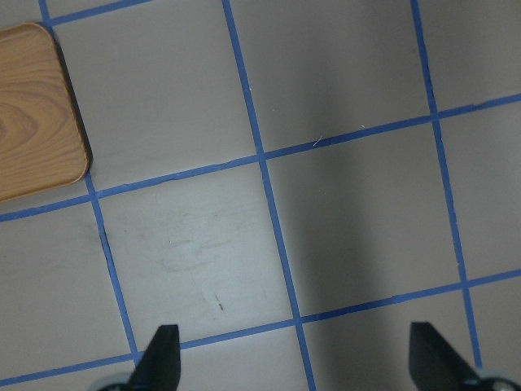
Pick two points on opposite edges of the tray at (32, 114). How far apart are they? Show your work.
Actual size ≈ 21.6 cm
Edges: (46, 28), (46, 189)
Size in pixels = 189 - 28 = 161 px
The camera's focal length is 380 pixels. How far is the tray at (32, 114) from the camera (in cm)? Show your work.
Distance = focal length * actual size / size in pixels = 380 * 21.6 / 161 = 51.0 cm
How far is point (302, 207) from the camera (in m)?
0.524
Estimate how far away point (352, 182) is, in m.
0.520
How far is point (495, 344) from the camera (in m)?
0.538
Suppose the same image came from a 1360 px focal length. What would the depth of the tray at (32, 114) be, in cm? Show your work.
Distance = focal length * actual size / size in pixels = 1360 * 21.6 / 161 = 182.5 cm
